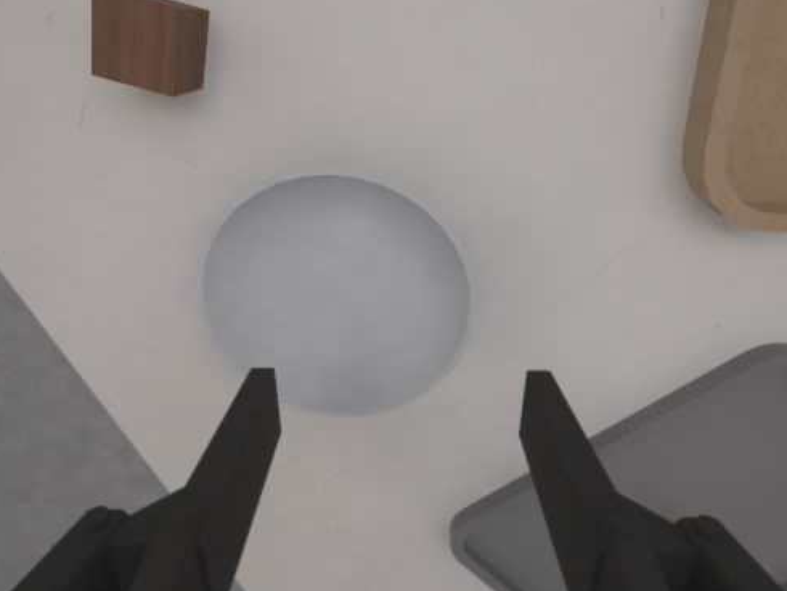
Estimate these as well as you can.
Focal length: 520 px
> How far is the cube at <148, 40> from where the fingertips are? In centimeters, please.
Roughly 15 centimeters
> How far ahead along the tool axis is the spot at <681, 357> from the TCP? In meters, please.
Roughly 0.11 meters
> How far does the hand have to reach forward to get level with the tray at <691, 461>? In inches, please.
Roughly 4 inches
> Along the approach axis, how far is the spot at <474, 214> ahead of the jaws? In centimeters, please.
Roughly 11 centimeters
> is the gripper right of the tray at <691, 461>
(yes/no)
No
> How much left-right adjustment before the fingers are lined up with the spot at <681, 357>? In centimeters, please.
Right: 14 centimeters
